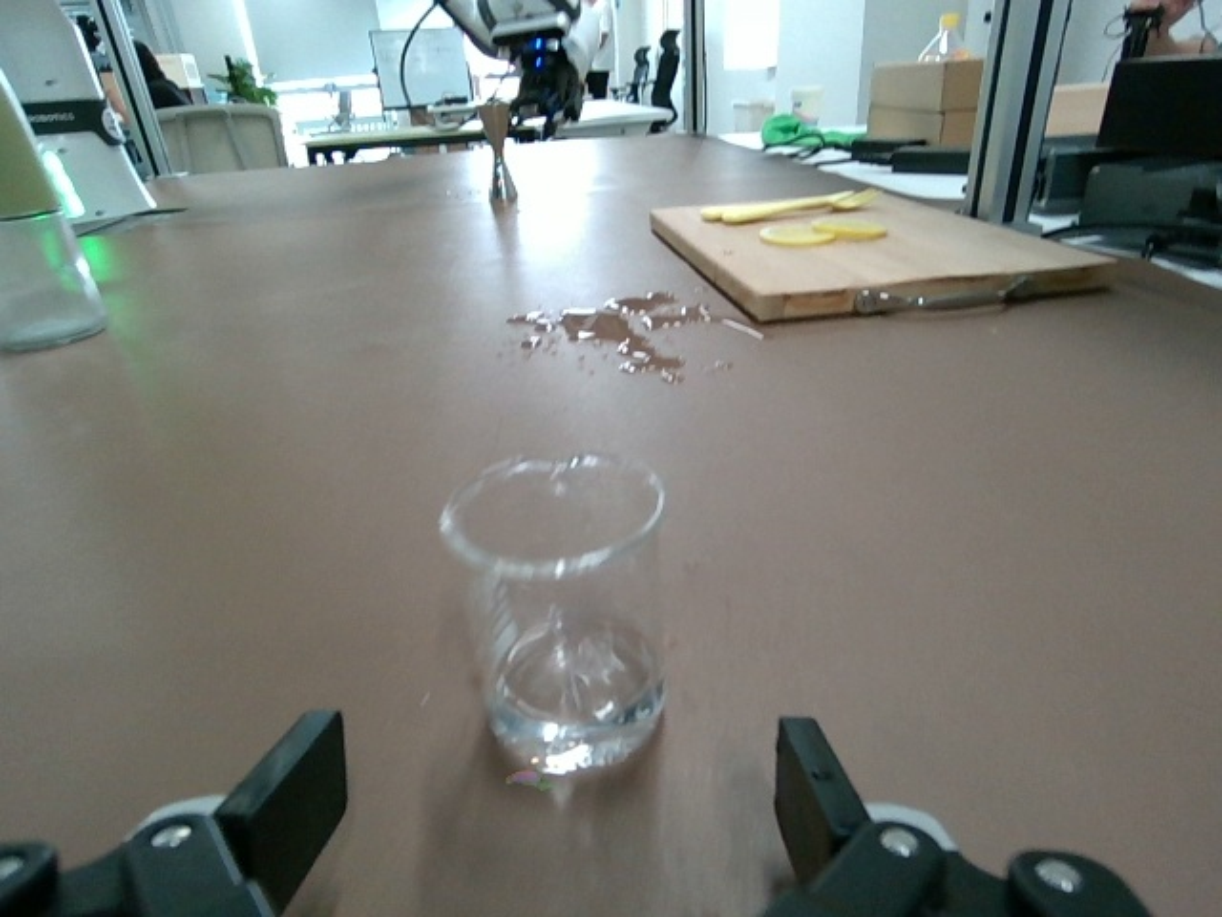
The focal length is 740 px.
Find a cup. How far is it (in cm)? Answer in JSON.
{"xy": [554, 539], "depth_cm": 25.6}
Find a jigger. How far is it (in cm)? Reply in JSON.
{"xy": [493, 115], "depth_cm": 84.7}
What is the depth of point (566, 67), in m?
0.931
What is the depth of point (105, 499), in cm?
30.1
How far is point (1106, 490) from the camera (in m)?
0.263
